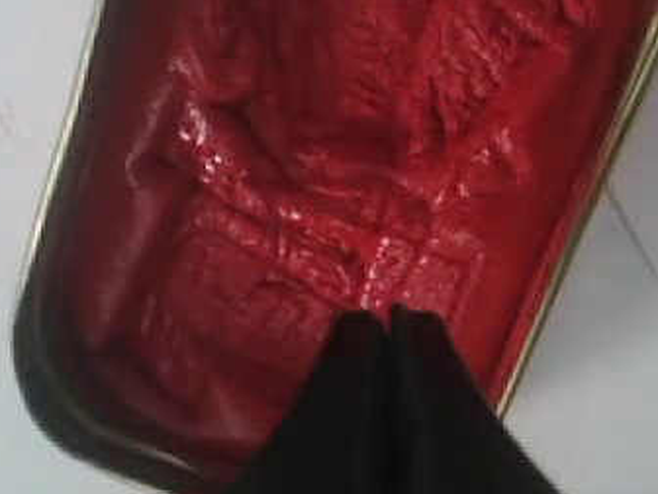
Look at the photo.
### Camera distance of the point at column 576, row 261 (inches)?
Around 6.9 in

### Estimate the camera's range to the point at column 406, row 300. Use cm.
Around 17.2 cm

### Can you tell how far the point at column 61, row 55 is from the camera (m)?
Around 0.175 m

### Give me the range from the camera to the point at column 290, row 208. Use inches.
Around 6.7 in

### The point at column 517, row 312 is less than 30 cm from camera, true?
Yes

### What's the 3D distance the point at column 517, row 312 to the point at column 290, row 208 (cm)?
Around 4.3 cm

